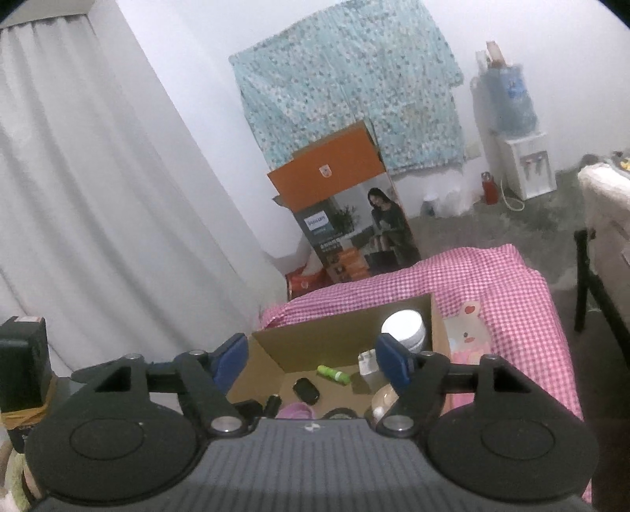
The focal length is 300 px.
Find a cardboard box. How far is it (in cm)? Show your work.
Pixel: (359, 239)
Endpoints: (302, 231), (394, 189)
Size in the image = √((394 − 302)² + (231 − 189)²) = 101 px
Physical size ≈ 42.8 cm
Distance from the camera = focal length × physical size / size in the image = 300 × 42.8 / 101 = 127.1 cm
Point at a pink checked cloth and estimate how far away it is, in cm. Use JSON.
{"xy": [519, 313], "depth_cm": 35.1}
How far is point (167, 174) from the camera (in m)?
1.346
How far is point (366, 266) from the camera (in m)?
1.326
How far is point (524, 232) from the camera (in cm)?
113.3
